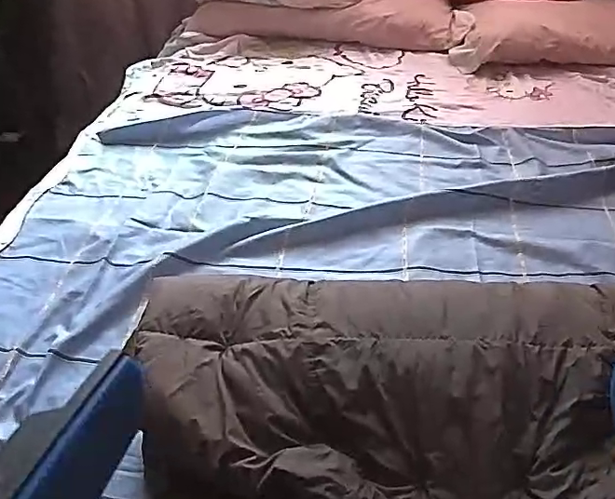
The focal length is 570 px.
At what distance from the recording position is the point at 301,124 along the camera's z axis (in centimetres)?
99.5

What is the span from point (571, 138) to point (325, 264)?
545 mm

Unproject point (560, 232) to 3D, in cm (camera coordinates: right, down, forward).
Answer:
(35.2, -2.0, 74.6)

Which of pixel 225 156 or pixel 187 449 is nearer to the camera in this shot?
pixel 187 449

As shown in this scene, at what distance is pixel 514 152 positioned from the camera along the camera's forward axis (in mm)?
910

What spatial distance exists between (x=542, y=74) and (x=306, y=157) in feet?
2.116

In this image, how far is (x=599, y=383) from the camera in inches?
16.59

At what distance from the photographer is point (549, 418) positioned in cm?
41.4

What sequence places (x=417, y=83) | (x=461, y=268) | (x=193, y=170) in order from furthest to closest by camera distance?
(x=417, y=83), (x=193, y=170), (x=461, y=268)

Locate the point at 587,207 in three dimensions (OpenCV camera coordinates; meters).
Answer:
(0.422, -0.059, 0.792)

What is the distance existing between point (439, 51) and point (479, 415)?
1.082 meters

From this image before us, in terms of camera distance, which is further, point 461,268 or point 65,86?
point 65,86

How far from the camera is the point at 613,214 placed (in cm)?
77.1

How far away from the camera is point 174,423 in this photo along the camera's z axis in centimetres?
42.8

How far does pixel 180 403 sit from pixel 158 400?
19 mm

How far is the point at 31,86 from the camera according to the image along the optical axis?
5.968 ft

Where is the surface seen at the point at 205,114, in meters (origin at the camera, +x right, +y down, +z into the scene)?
(-0.193, -0.247, 1.038)

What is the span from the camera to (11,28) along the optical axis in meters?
1.646

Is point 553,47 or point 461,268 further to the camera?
point 553,47

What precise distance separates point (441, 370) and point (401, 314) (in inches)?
2.73

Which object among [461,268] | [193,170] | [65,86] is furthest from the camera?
[65,86]

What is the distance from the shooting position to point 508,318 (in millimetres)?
474

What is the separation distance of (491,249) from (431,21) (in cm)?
79.8
